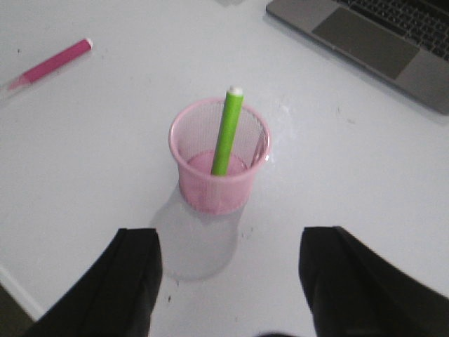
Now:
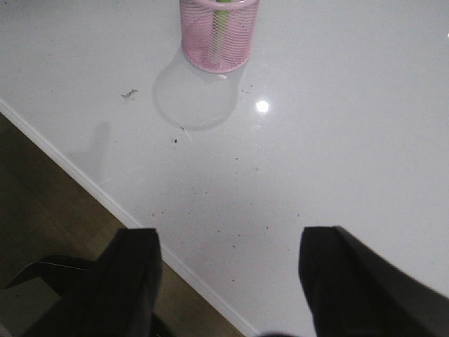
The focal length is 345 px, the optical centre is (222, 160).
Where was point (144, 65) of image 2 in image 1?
[140, 205]
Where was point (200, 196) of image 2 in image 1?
out of view
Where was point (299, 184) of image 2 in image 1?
out of view
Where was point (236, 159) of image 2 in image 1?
[235, 320]
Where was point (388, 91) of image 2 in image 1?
[396, 233]
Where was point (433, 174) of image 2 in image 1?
out of view
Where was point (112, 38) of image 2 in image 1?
[109, 173]
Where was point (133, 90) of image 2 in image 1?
hidden
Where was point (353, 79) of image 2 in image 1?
[359, 219]
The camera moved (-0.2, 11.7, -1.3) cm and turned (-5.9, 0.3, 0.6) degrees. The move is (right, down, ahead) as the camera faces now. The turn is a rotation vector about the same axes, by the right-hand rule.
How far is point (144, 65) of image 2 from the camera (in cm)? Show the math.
In image 1: (140, 205)
Lens distortion: small
Without the rotation = (140, 205) rotated by (5.9, -0.3, -0.6) degrees = (139, 170)
Shift in y = 170 - 65 = 105 px
Pixels from centre = 170 - 160 = 10 px
Depth = (focal length × move down - pixels from centre × move ahead) / shift = (345 × 11.7 - 10 × (-1.3)) / 105 = (4036.5 - (-13)) / 105 = 4049.5 / 105 = 38.6 cm
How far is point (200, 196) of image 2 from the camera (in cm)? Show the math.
In image 1: out of view, so can't triangulate
Depth by eye ≈ 33.6 cm
